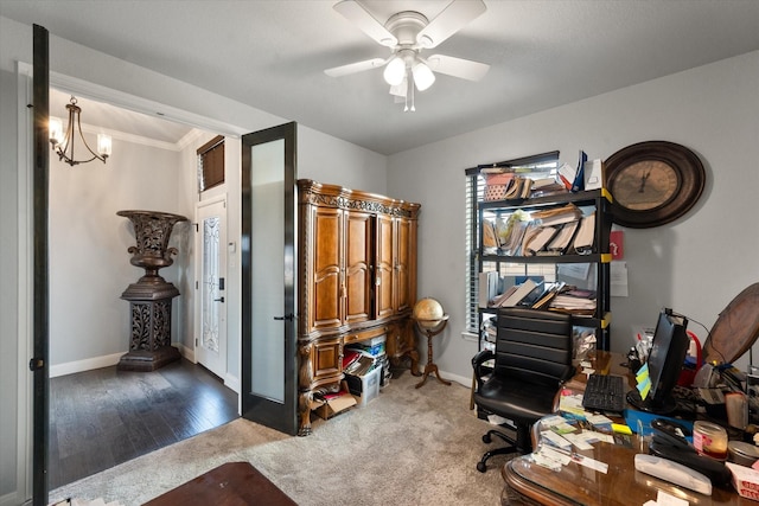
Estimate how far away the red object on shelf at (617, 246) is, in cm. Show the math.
Edges: (617, 229), (616, 260)
True size ≈ 24.0 cm
Size in the image = √((617 - 616)² + (260 - 229)²) = 31 px
Focal length ≈ 320 px
Distance from the camera = focal length × true size / size in the image = 320 × 24.0 / 31 = 247.7 cm
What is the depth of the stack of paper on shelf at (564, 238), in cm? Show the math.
Edges: (577, 221), (550, 254)
True size ≈ 31.7 cm
Size in the image = √((577 - 550)² + (254 - 221)²) = 43 px
Distance from the camera = focal length × true size / size in the image = 320 × 31.7 / 43 = 235.9 cm
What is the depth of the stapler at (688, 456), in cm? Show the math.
Edges: (652, 434), (731, 475)
True size ≈ 27.2 cm
Size in the image = √((731 - 652)² + (475 - 434)²) = 89 px
Distance from the camera = focal length × true size / size in the image = 320 × 27.2 / 89 = 97.8 cm
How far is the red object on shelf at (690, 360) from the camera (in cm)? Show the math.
Edges: (694, 332), (683, 387)
True size ≈ 26.7 cm
Size in the image = √((694 - 683)² + (387 - 332)²) = 56 px
Distance from the camera = focal length × true size / size in the image = 320 × 26.7 / 56 = 152.6 cm
